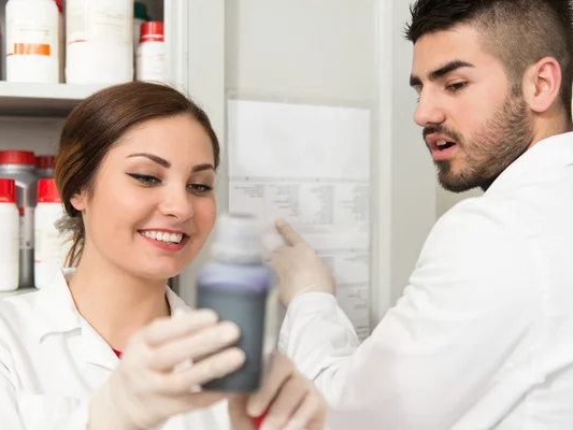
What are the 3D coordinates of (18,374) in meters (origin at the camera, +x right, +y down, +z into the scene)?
(-0.43, 0.26, 1.02)

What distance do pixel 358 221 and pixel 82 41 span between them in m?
0.73

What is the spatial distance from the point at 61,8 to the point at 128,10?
0.17 meters

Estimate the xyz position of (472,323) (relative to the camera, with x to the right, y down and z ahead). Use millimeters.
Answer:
(299, 174, 1016)

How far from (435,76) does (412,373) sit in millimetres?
584

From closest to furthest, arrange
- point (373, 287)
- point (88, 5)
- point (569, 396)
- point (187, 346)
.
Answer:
point (187, 346), point (569, 396), point (88, 5), point (373, 287)

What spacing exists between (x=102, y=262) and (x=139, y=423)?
50 cm

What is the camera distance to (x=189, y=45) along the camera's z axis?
50.7 inches

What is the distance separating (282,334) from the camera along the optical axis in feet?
4.40

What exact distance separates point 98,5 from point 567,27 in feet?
3.07

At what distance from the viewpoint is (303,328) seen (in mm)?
1278

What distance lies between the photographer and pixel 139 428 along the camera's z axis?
722mm

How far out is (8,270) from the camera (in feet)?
4.27

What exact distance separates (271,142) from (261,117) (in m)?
0.06

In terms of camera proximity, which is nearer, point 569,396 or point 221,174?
point 569,396

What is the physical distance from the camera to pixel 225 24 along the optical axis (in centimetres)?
135

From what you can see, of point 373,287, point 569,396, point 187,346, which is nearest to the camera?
point 187,346

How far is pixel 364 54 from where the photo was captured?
4.93ft

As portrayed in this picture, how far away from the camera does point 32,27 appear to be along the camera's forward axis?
1258 millimetres

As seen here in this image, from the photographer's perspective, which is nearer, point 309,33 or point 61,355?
point 61,355

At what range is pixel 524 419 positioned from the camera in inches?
41.3

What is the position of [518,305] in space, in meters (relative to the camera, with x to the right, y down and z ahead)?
(0.37, 0.14, 1.01)
